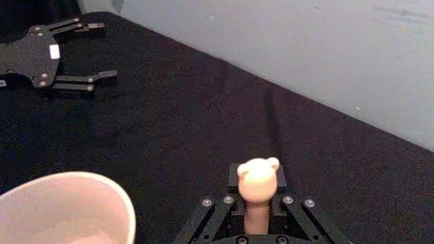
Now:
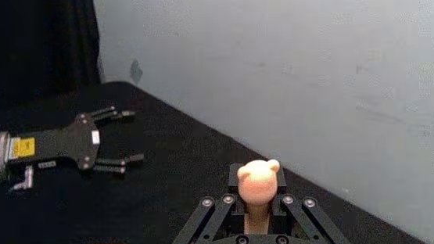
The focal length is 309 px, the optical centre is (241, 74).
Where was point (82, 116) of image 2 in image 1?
[37, 28]
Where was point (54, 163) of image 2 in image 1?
[3, 83]
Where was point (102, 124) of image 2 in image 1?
[63, 39]
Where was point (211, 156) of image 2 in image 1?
[202, 80]
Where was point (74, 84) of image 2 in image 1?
[52, 18]
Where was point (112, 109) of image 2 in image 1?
[76, 21]
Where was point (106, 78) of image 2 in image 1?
[87, 10]
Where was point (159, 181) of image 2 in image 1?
[144, 108]
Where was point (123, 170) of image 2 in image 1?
[90, 87]
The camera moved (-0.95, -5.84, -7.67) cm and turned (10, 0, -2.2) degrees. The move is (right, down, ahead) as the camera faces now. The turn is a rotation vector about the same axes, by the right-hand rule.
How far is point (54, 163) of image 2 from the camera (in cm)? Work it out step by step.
Match in image 1: (3, 83)
Lens distortion: small
Without the rotation = (3, 83) rotated by (-10, 0, 2.2) degrees = (-3, 128)
Disparity in x = -3 − 54 = -57 px
Pixels from centre = -3 − 241 = -244 px
Depth = (focal length × move right − pixels from centre × move ahead) ÷ disparity = (309 × (-0.95) − (-244) × (-7.67)) ÷ (-57) = (-293.55 − 1871.48) ÷ (-57) = -2165.03 ÷ (-57) = 38.0 cm
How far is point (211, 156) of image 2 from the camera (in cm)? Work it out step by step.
Match in image 1: (202, 80)
Lens distortion: small
Without the rotation = (202, 80) rotated by (-10, 0, 2.2) degrees = (200, 133)
Disparity in y = 133 − 156 = -23 px
Pixels from centre = 133 − 74 = 59 px
Depth = (focal length × move down − pixels from centre × move ahead) ÷ disparity = (309 × (-5.84) − 59 × (-7.67)) ÷ (-23) = (-1804.56 − (-452.53)) ÷ (-23) = -1352.03 ÷ (-23) = 58.8 cm
